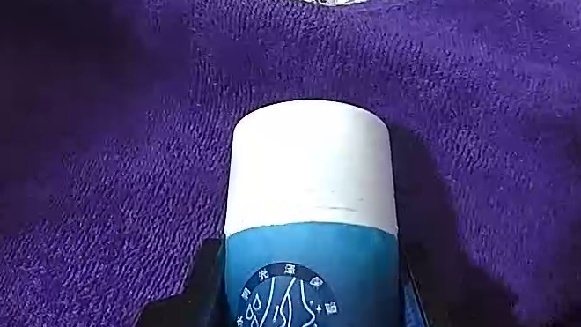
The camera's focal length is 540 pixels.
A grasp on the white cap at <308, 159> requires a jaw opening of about 3.3 cm.
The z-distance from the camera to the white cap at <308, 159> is 10.2 cm.
